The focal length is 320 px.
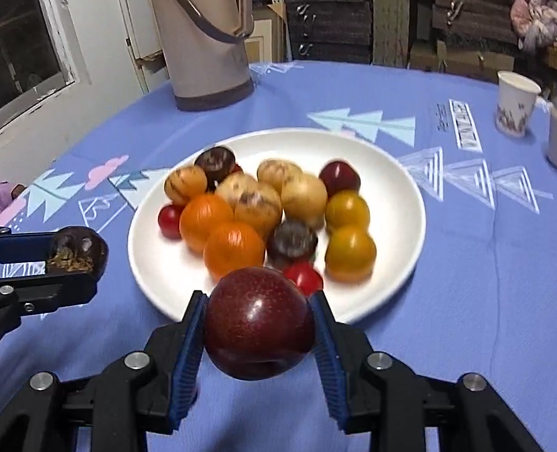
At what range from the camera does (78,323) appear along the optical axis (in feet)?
0.787

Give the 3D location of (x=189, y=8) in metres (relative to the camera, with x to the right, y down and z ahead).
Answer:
(-0.136, -0.346, 0.416)

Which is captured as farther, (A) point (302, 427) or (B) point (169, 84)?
(B) point (169, 84)

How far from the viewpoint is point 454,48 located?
41.49 inches

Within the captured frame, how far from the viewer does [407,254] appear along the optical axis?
224 mm

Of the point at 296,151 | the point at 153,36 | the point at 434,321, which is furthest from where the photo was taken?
the point at 153,36

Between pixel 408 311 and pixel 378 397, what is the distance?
0.170 metres

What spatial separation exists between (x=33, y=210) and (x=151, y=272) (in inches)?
11.98

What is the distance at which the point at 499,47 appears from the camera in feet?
3.097

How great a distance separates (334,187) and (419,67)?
127.0 centimetres

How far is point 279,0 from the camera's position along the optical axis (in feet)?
4.061

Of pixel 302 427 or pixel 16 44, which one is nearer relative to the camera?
pixel 302 427

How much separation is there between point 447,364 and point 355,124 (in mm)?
351

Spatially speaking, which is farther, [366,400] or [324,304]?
[324,304]

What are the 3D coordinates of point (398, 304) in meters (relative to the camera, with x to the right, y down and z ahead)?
(0.091, 0.059, 0.228)

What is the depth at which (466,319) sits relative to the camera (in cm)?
20.7

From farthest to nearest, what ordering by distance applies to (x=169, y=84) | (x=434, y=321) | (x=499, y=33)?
1. (x=499, y=33)
2. (x=169, y=84)
3. (x=434, y=321)

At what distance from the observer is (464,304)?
0.711ft

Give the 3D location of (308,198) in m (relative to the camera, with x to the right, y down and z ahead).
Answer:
(0.024, -0.022, 0.259)

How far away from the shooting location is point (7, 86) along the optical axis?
0.945 m

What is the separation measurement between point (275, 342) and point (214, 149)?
247mm

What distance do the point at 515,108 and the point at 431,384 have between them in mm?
470

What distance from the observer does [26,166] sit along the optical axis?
103.9 centimetres
